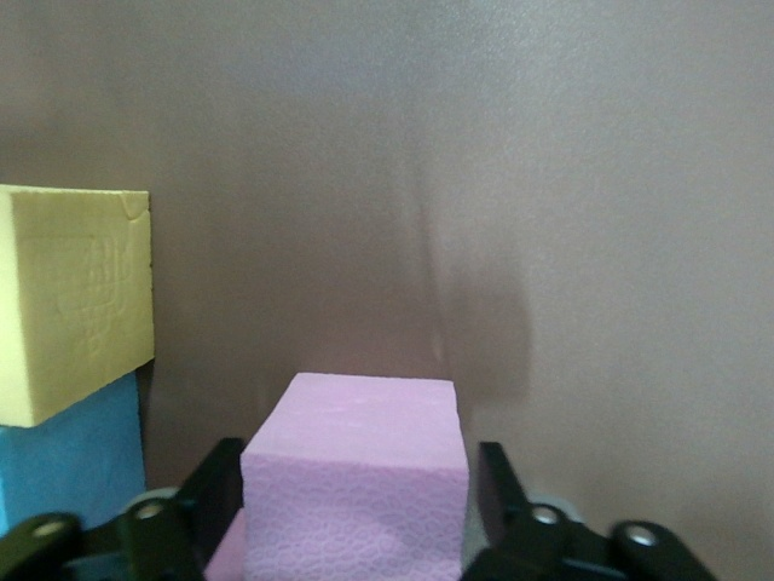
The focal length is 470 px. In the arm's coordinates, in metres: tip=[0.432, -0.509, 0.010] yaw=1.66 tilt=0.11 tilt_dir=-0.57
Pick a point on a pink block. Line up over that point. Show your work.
Pink block: at (352, 478)
Going straight down, the gripper lands at: (361, 472)
Gap right in the picture: about 0.004 m
Gap up in the picture: about 0.023 m
Picture right, in the arm's axes = (cos(yaw), sin(yaw)) = (cos(1.66), sin(1.66)) = (-0.089, 0.996)
Picture up, in the arm's axes = (-sin(yaw), cos(yaw)) = (-0.996, -0.089)
Move = gap right * picture right + gap up * picture up = 0.004 * (-0.089, 0.996) + 0.023 * (-0.996, -0.089) = (-0.023, 0.002) m
Target = tip + move = (0.432, -0.509) + (-0.023, 0.002) = (0.409, -0.507) m
Distance to move = sqrt((-0.023)^2 + 0.002^2) = 0.023 m
Lined up to begin with (within 0.02 m)? 0.023 >= 0.02, so no
